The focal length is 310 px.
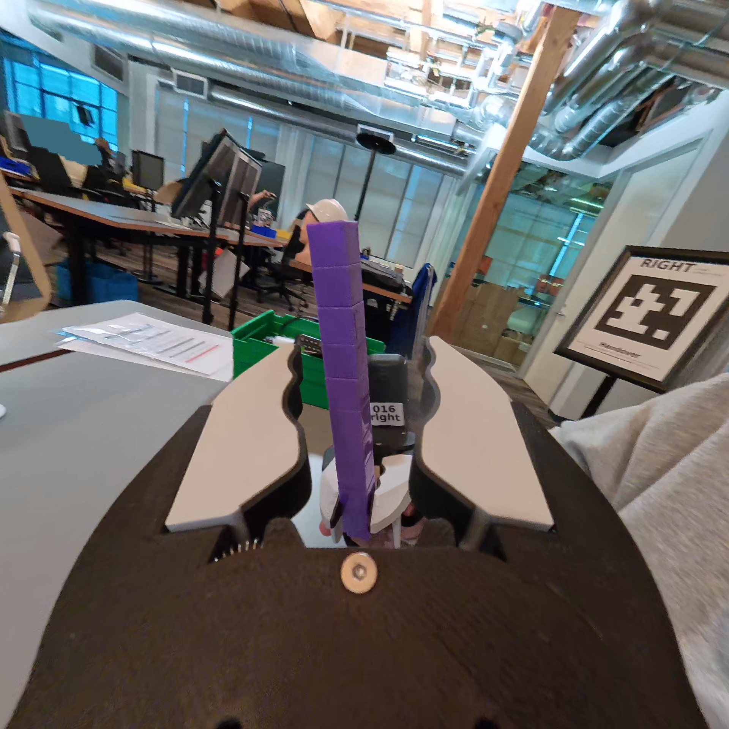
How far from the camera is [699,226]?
2207 mm

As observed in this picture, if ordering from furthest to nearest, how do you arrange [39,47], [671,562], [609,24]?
[39,47] > [609,24] > [671,562]

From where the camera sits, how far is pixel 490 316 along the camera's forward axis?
14.300 feet

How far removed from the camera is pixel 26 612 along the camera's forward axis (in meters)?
0.220

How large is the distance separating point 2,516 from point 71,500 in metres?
0.044

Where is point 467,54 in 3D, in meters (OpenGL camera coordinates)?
(1.257, 3.766, -3.715)

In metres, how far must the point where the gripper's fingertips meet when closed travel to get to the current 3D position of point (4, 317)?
0.434

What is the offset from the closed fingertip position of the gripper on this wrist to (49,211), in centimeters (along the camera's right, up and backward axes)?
(-204.3, 98.3, -183.8)

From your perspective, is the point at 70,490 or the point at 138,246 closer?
the point at 70,490

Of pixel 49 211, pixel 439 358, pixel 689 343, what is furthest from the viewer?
pixel 49 211

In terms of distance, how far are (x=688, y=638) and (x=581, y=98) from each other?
3.391 meters

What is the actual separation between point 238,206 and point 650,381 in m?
1.597

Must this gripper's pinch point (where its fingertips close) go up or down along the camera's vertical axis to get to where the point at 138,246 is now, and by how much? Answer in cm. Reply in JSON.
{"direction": "up", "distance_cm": 177.6}

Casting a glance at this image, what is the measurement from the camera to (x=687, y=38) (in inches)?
64.25

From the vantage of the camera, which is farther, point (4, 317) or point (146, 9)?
point (146, 9)

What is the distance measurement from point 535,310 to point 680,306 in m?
4.073

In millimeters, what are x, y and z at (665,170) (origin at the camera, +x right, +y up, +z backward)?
(2578, 1661, -2617)

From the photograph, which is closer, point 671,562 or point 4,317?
point 671,562

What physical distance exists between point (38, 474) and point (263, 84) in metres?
6.168

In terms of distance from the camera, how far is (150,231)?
206.7 cm

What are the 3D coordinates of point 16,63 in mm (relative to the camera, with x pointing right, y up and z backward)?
(-5533, 4779, -4858)

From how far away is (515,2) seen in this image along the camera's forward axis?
1.914 m

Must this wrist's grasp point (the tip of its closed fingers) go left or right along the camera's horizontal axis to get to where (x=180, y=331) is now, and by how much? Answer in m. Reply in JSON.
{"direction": "left", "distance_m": 0.431}

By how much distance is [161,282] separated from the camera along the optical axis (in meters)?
3.308

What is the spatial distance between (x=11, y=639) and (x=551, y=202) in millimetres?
6296

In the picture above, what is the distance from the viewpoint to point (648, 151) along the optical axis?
277.9 centimetres

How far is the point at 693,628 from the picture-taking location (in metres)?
0.218
